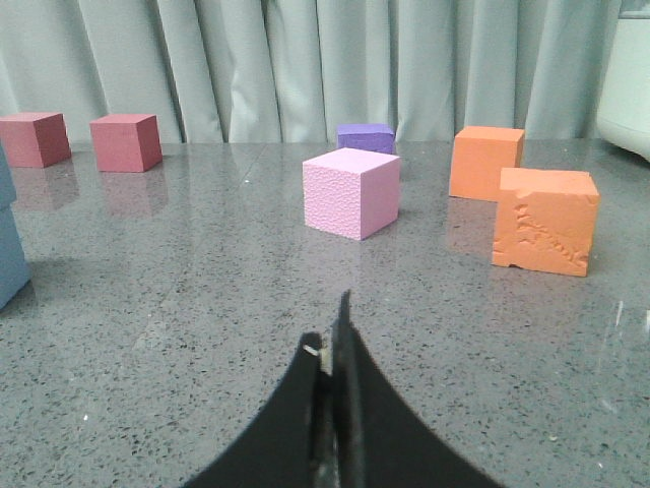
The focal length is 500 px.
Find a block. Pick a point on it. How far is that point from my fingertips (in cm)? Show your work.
Where the fingertips would meet: pixel (334, 369), depth ~ 11.7 cm
Block: pixel (546, 208), depth ~ 34.1 cm
Forward = object depth - fingertip depth = 34.1 - 11.7 = 22.4 cm
Right of the fingertips ~ 15.0 cm
Down from the fingertips ~ -4.8 cm
Straight-line distance = sqrt(forward**2 + right**2 + down**2) = sqrt(22.4**2 + 15.0**2 + (-4.8)**2) = 27.4 cm
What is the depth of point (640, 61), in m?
0.55
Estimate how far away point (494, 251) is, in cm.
36.6
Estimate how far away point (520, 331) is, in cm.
29.1
